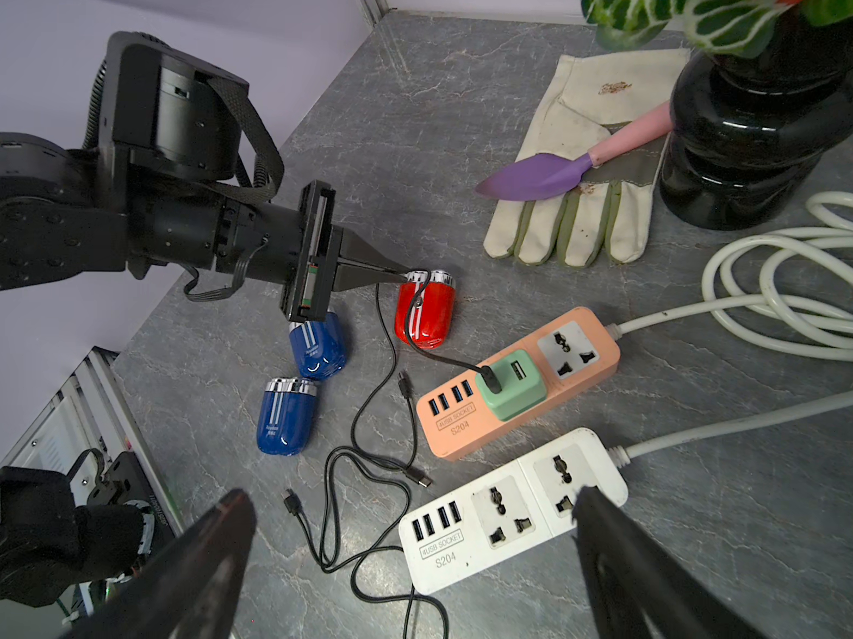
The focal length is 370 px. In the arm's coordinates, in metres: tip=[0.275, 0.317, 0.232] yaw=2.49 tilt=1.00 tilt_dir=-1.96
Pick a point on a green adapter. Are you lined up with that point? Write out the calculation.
Green adapter: pixel (524, 389)
Where the gripper would land if lowered straight down: (514, 513)
Offset right in the image ~ 0.020 m
Offset up in the image ~ 0.066 m
Image right, in the arm's axes = (cos(yaw), sin(yaw)) = (cos(2.49), sin(2.49)) = (-0.795, 0.606)
Image up, in the arm's axes = (-sin(yaw), cos(yaw)) = (-0.606, -0.795)
Move = offset right * image right + offset up * image up = 0.020 * (-0.795, 0.606) + 0.066 * (-0.606, -0.795) = (-0.056, -0.040) m
Target = tip + move = (0.275, 0.317) + (-0.056, -0.040) = (0.219, 0.277) m
Length of the move = sqrt((-0.056)**2 + (-0.040)**2) = 0.069 m
Lined up (within 0.02 m)? 0.069 >= 0.02, so no
